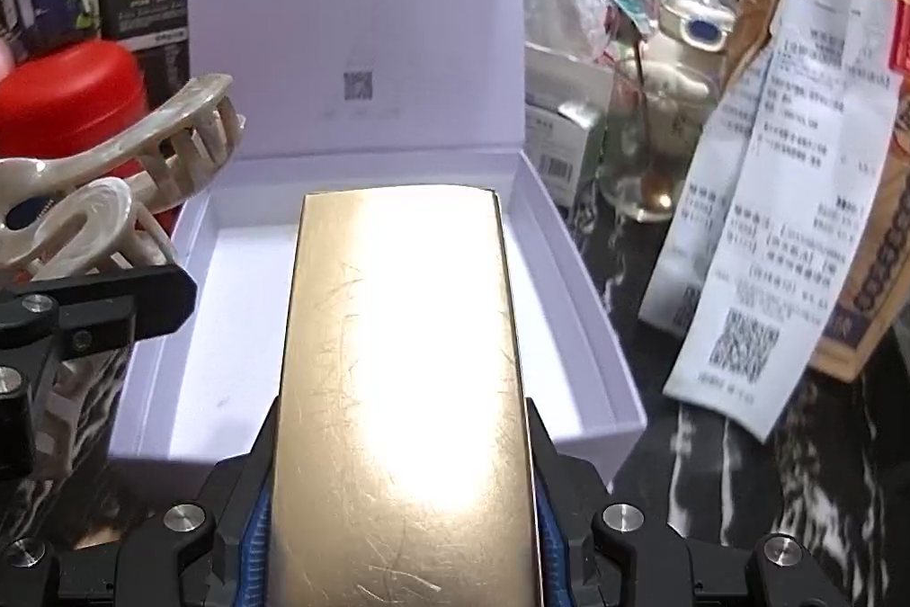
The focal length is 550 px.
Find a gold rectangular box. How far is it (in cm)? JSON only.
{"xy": [403, 500], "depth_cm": 8.7}
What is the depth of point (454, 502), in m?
0.086
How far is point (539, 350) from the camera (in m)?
0.303
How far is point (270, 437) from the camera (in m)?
0.099
